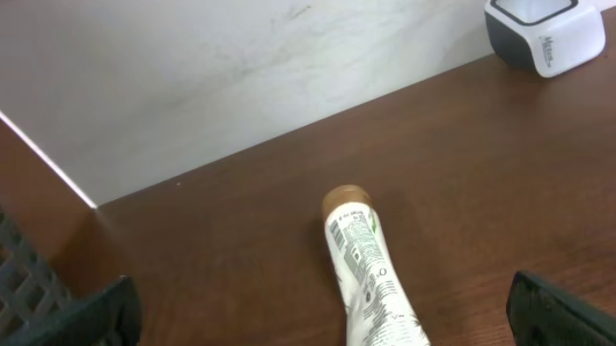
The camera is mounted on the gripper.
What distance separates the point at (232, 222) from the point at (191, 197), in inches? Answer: Around 5.9 in.
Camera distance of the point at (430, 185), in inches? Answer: Around 14.8 in.
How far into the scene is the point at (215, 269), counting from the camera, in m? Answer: Around 0.420 m.
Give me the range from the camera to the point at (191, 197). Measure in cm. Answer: Around 60.3 cm.
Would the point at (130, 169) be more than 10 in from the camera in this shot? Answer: Yep.
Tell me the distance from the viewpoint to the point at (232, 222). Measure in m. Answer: Around 0.485 m.
